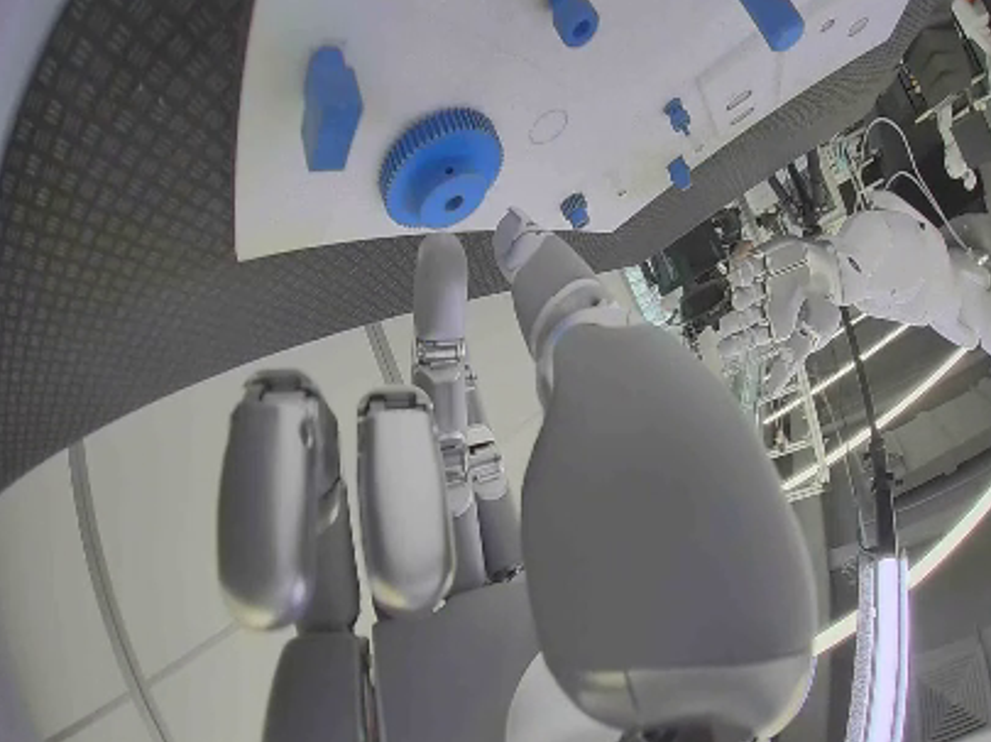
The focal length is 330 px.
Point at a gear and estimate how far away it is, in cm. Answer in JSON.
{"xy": [436, 165], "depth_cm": 12.4}
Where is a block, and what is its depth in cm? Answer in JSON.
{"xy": [336, 101], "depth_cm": 6.4}
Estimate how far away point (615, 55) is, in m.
0.13
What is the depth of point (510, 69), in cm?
11.2
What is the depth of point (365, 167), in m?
0.12
